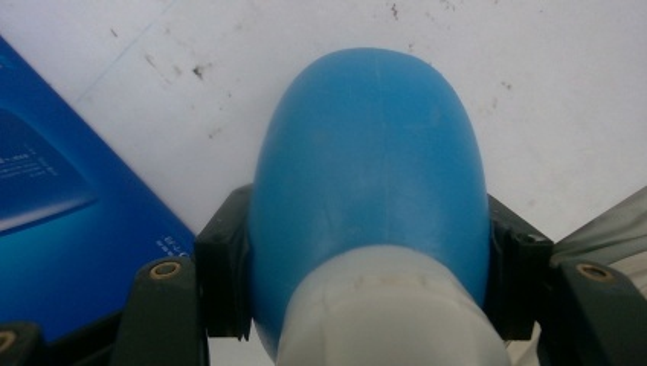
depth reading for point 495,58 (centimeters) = 21.3
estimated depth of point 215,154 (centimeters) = 23.3
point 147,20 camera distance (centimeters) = 21.0
